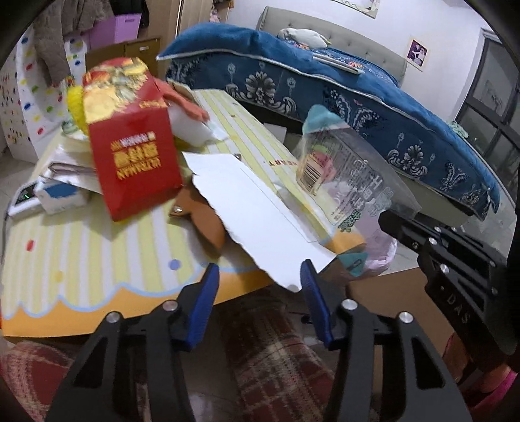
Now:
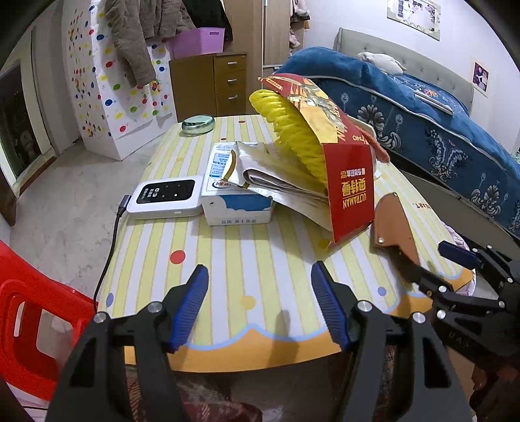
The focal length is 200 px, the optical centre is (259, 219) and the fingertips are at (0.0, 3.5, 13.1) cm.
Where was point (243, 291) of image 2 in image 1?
[57, 267]
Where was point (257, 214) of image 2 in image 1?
[73, 198]
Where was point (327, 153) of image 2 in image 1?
[93, 130]
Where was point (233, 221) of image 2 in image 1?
[61, 208]
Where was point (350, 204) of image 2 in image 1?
[130, 174]
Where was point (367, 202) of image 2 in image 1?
[164, 168]
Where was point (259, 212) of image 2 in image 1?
[74, 196]
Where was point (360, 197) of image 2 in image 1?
[148, 163]
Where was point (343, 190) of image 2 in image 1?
[117, 161]
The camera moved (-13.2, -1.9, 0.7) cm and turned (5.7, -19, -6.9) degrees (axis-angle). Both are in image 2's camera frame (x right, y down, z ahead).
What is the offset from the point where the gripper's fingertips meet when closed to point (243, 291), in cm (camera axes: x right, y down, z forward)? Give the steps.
Same point in image 1: (57, 267)
Lens distortion: too large to triangulate
Estimated depth ≈ 15.3 cm
Right of the camera ≈ -1.3 cm
Down from the camera ≈ 5.7 cm
From the fingertips = (right, down, depth) - fingertips = (-1.3, 5.7, 15.3) - (0.0, 3.5, 13.1) = (-1.3, 2.2, 2.2) cm
Between the fingers? no
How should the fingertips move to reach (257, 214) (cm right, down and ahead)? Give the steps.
Same point in image 1: (73, 198)
Lens distortion: too large to triangulate
Estimated depth ≈ 19.0 cm
Right of the camera = (x - centre x) * depth / focal length = (257 - 259) * 19.0 / 200 = -0.2 cm
Down from the camera = (y - centre y) * depth / focal length = (214 - 219) * 19.0 / 200 = -0.5 cm
From the fingertips = (right, down, depth) - fingertips = (-0.2, -0.5, 19.0) - (0.0, 3.5, 13.1) = (-0.2, -4.0, 5.9) cm
Between the fingers? no
